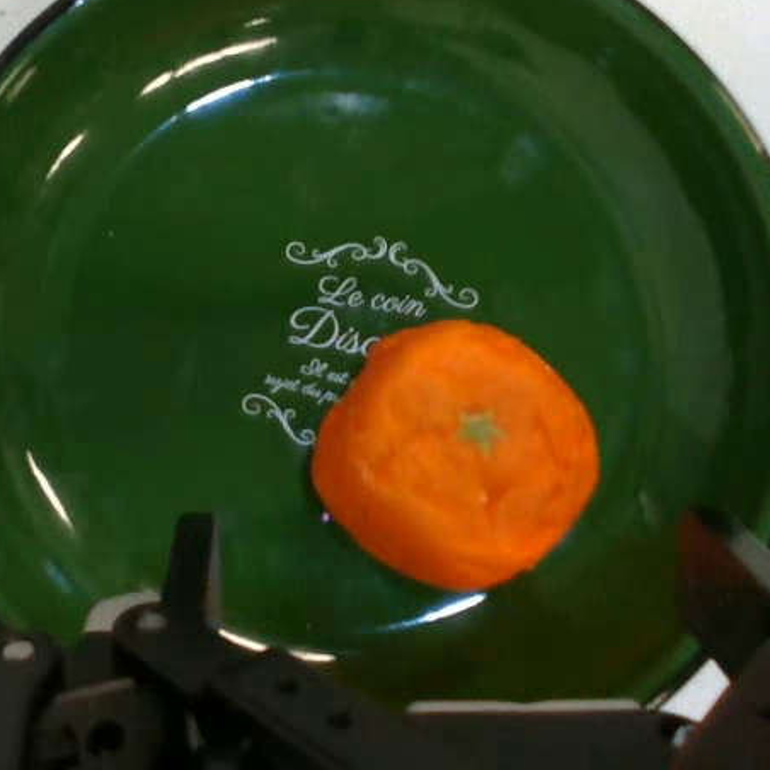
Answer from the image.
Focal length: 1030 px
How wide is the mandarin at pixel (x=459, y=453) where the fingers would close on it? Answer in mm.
59 millimetres.
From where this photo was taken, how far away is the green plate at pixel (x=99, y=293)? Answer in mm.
280 millimetres.
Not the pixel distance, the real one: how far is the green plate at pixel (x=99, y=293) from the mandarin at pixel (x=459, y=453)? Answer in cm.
10.9 centimetres.
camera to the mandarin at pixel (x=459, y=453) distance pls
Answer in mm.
228 millimetres.
